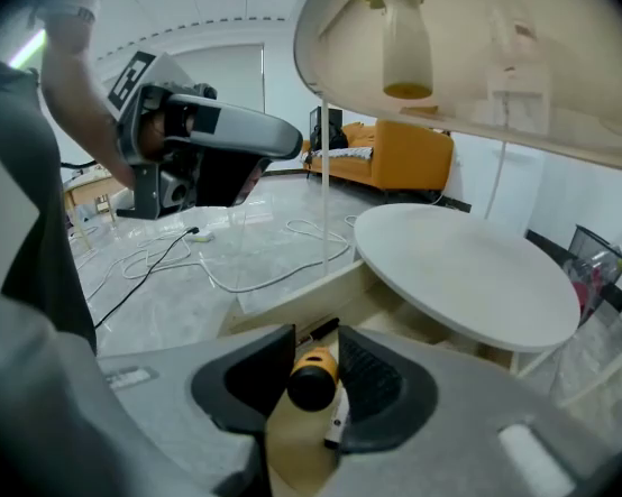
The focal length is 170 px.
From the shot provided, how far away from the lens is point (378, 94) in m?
0.24

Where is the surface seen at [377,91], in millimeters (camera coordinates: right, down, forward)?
(119, -285, 223)

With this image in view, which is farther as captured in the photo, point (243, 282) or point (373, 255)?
point (243, 282)

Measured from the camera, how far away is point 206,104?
3.16 inches

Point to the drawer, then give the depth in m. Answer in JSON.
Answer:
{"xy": [295, 311], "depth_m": 0.208}

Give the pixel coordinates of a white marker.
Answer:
(337, 419)

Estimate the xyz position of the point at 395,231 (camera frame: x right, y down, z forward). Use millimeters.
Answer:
(149, -29, 277)

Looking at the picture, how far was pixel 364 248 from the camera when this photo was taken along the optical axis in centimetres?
23.2

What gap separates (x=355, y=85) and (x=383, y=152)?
720 millimetres

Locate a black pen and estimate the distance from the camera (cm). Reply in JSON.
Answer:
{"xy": [314, 333], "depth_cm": 21.6}

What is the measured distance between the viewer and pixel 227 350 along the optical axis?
0.07 metres

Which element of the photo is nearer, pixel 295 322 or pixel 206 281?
pixel 295 322

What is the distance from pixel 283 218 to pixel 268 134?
86.2 cm

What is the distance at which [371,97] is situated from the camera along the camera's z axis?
0.809 ft

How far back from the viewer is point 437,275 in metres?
0.17

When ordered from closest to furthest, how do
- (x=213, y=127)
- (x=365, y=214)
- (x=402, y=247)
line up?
(x=213, y=127) → (x=402, y=247) → (x=365, y=214)

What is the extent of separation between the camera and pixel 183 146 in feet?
0.33

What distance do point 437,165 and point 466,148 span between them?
261mm

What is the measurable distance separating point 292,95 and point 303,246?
321.6 cm

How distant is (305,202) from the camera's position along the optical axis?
1225mm
